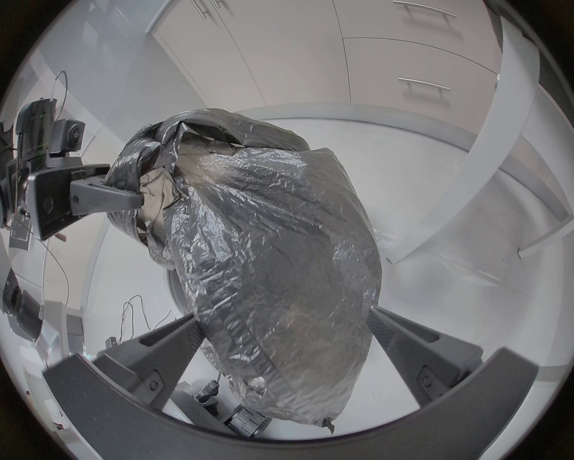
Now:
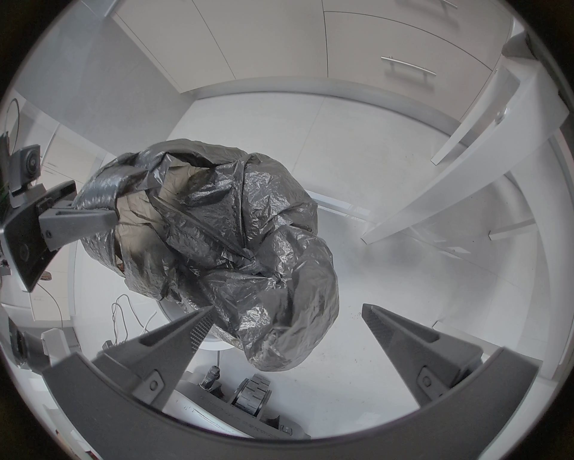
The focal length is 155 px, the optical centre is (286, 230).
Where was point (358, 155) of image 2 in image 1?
[382, 175]
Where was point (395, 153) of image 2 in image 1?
[420, 172]
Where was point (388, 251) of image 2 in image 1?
[415, 272]
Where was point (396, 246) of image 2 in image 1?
[424, 267]
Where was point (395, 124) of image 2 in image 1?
[417, 145]
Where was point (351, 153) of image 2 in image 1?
[375, 173]
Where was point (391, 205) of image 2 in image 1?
[418, 225]
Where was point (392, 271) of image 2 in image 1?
[419, 295]
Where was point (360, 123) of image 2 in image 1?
[383, 145]
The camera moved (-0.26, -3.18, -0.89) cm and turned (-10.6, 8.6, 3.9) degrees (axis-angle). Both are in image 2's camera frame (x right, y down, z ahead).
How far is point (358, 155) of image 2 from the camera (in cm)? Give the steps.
Match in image 1: (382, 175)
Lens distortion: too large to triangulate
Depth ≈ 40.9 cm
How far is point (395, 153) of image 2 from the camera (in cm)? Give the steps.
Match in image 1: (420, 172)
Lens distortion: too large to triangulate
Depth ≈ 38.6 cm
